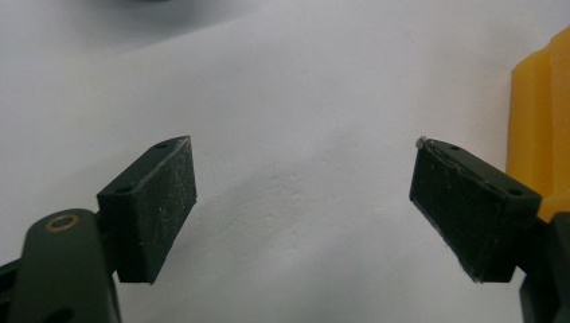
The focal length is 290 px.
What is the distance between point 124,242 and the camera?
2.79 inches

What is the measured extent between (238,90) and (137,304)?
0.104 metres

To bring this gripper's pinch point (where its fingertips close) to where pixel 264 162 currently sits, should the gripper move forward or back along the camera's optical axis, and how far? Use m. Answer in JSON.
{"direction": "forward", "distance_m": 0.030}

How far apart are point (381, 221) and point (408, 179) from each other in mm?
28

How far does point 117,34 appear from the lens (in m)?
0.154

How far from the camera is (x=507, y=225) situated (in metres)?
0.070

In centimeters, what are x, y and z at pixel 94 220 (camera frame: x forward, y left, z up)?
(6.9, 4.5, -1.4)

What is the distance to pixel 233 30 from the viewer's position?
167mm

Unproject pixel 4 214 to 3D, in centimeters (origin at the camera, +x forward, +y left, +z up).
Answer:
(11.2, 10.8, -2.0)

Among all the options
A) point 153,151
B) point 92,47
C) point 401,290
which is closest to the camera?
point 153,151

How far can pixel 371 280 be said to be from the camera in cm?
12.3

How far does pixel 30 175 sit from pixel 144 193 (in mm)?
84

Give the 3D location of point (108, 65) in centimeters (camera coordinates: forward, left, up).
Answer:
(14.6, 8.9, 4.9)

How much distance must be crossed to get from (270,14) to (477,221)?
15.8cm

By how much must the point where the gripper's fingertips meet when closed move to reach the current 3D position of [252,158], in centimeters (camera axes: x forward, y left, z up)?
(3.0, 2.0, -0.3)

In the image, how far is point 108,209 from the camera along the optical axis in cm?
6.9

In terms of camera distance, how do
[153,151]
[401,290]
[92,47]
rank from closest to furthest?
[153,151] → [401,290] → [92,47]

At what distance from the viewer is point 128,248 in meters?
0.071

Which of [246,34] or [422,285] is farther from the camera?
[246,34]

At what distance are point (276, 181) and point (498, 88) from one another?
0.157 m

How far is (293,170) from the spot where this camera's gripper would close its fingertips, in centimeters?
3.2

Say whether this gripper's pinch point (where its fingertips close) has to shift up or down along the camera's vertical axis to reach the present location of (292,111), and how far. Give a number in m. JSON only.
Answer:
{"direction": "up", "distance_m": 0.022}

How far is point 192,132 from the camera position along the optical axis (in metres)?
0.138

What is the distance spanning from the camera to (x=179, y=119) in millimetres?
140

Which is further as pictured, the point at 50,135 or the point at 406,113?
the point at 406,113

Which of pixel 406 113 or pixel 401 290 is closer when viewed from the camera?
pixel 401 290

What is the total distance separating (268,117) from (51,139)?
0.097 meters
